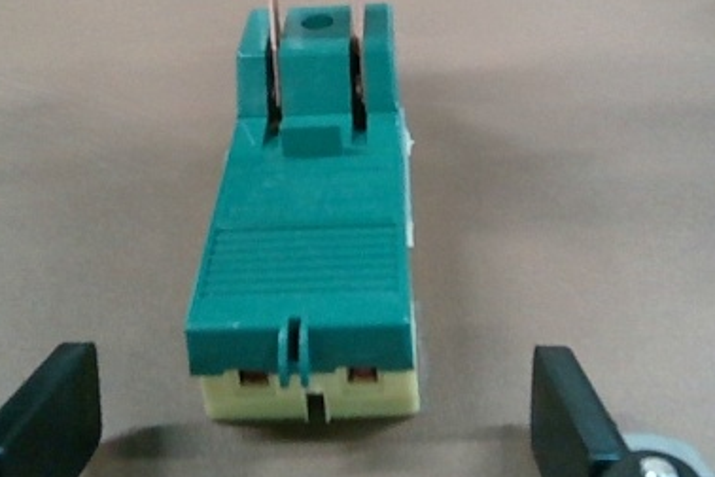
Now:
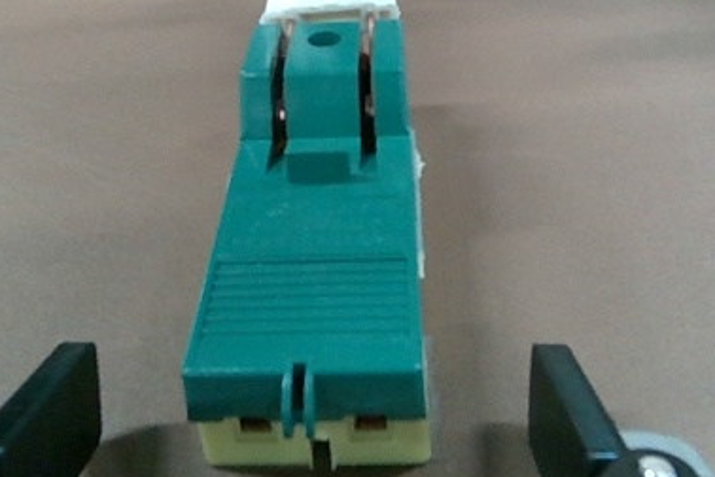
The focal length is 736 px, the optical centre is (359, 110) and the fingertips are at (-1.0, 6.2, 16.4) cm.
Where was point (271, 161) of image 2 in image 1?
[267, 137]
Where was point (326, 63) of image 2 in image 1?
[319, 44]
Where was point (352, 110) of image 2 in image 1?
[344, 89]
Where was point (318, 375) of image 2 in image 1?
[313, 329]
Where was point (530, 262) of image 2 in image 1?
[515, 233]
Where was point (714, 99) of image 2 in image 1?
[692, 83]
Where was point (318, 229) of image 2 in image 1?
[312, 199]
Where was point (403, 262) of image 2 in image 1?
[393, 227]
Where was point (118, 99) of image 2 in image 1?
[117, 84]
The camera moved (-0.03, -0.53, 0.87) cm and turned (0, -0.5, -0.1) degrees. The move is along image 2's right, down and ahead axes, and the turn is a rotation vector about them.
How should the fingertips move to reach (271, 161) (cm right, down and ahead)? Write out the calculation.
Match in image 1: (267, 137)
Lens distortion: small
Corrected for the turn = (267, 137) rotated by (0, 0.5, 0.1) degrees = (273, 137)
Parallax in y = 137 - 161 = -24 px
Pixels from centre = 137 - 110 = 27 px
Depth = (focal length * move down - pixels from centre * move ahead) / parallax = (736 * (-0.53) - 27 * 0.87) / (-24) = (-390.08 - 23.49) / (-24) = -413.57 / (-24) = 17.2 cm
Right of the camera = (x - centre x) * depth / focal length = (271 - 359) * 17.2 / 736 = -2.1 cm
Down from the camera = (y - centre y) * depth / focal length = (161 - 110) * 17.2 / 736 = 1.2 cm
From the fingertips = (right, down, depth) - fingertips = (-2.1, 1.2, 17.2) - (-1.0, 6.2, 16.4) = (-1.1, -5.0, 0.8) cm
Would the fingertips close on that exact spot? no
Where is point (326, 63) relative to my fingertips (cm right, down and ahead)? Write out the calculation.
Match in image 1: (319, 44)
Lens distortion: small
Corrected for the turn = (319, 44) rotated by (0, 0.5, 0.1) degrees = (326, 44)
Parallax in y = 44 - 63 = -19 px
Pixels from centre = 44 - 110 = -66 px
Depth = (focal length * move down - pixels from centre * move ahead) / parallax = (736 * (-0.53) - (-66) * 0.87) / (-19) = (-390.08 - (-57.42)) / (-19) = -332.66 / (-19) = 17.5 cm
Right of the camera = (x - centre x) * depth / focal length = (326 - 359) * 17.5 / 736 = -0.8 cm
Down from the camera = (y - centre y) * depth / focal length = (63 - 110) * 17.5 / 736 = -1.1 cm
From the fingertips = (right, down, depth) - fingertips = (-0.8, -1.1, 17.5) - (-1.0, 6.2, 16.4) = (0.2, -7.3, 1.1) cm
Would the fingertips close on that exact spot? no
